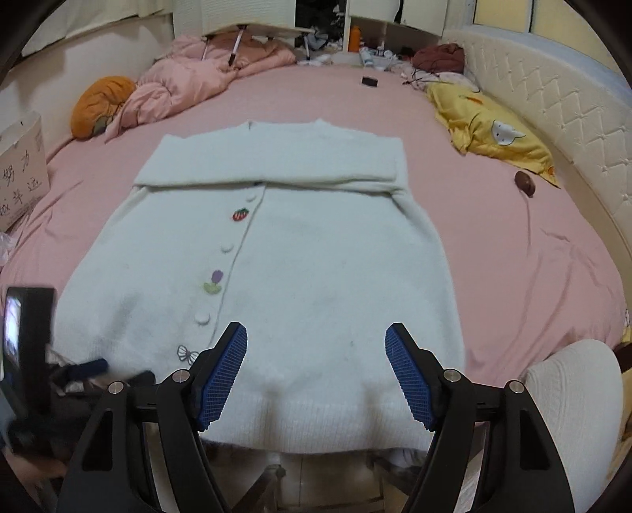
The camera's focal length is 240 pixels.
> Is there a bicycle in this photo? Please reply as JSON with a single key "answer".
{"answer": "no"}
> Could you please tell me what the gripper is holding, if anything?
The gripper's jaws are open and don't appear to be holding anything.
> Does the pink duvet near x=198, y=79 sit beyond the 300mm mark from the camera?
yes
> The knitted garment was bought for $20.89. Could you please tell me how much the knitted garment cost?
$20.89
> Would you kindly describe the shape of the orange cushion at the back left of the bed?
It is rounded, like a plump ball.
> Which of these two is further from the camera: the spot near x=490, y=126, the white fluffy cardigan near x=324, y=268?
spot near x=490, y=126
